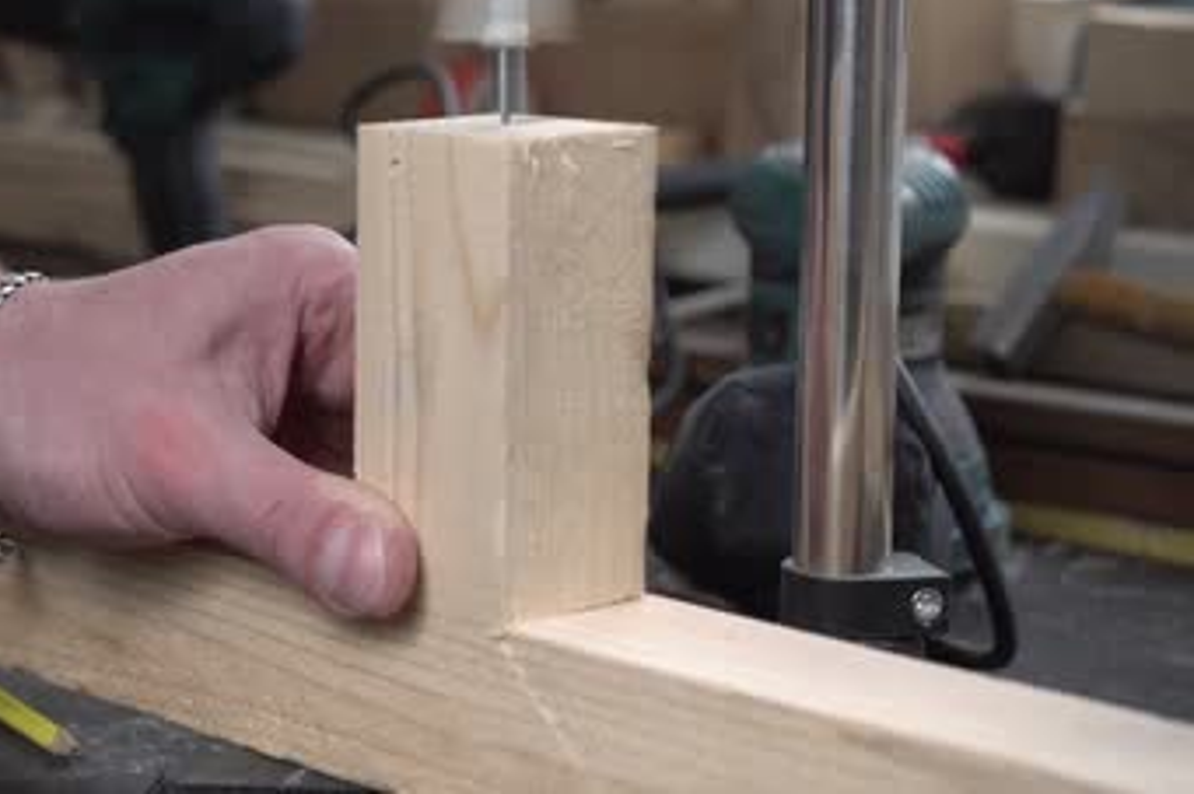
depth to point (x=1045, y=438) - 118.4 cm
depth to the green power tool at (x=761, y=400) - 102.8 cm
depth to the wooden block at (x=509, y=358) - 88.1 cm
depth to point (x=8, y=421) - 95.8 cm
